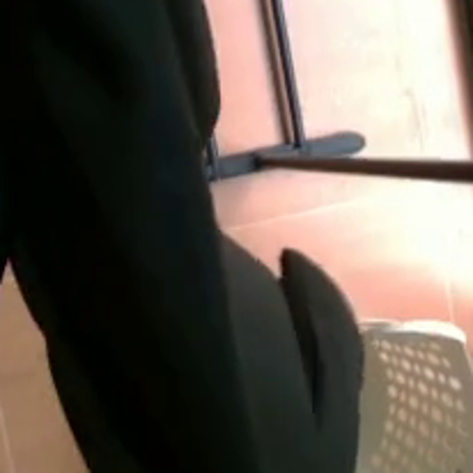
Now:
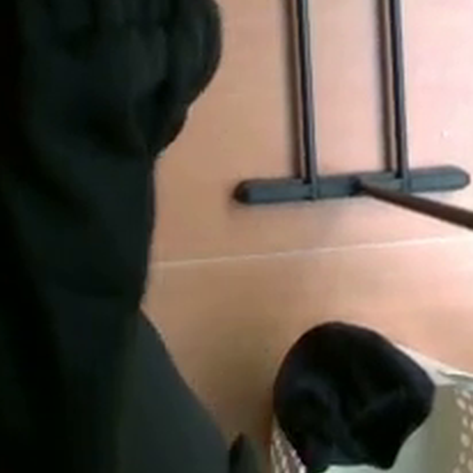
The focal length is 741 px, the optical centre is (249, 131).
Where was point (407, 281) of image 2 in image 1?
[318, 248]
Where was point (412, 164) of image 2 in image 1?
[308, 133]
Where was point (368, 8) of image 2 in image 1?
out of view
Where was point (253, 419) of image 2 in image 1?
hidden
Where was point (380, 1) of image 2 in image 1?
out of view
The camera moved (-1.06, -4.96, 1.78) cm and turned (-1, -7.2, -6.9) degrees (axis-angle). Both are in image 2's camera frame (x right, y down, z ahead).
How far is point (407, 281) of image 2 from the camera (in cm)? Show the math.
Same point in image 1: (318, 248)
Lens distortion: small
Corrected for the turn = (318, 248) rotated by (1, 7.2, 6.9) degrees = (399, 250)
Disparity in y = 250 - 281 = -31 px
Pixels from centre = 250 - 131 = 119 px
Depth = (focal length × move down - pixels from centre × move ahead) / disparity = (741 × (-4.96) - 119 × 1.78) / (-31) = (-3675.36 - 211.82) / (-31) = -3887.18 / (-31) = 125.4 cm
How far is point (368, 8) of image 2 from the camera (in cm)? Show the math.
Same point in image 1: out of view, so can't triangulate
Depth ≈ 121.4 cm
